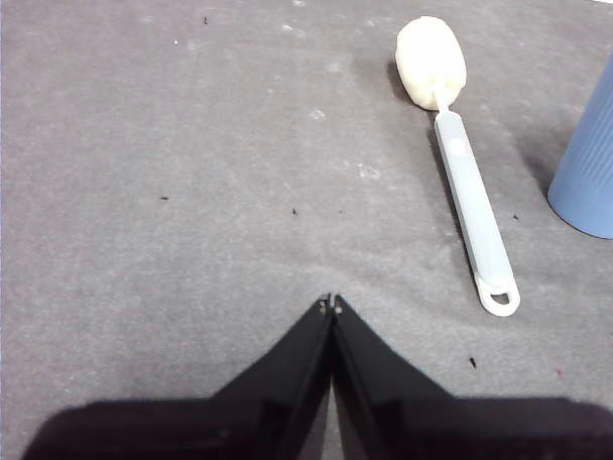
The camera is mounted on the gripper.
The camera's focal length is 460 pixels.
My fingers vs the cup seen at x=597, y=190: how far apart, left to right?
Right by 161 millimeters.
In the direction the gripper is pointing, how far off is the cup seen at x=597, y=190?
151 millimeters.
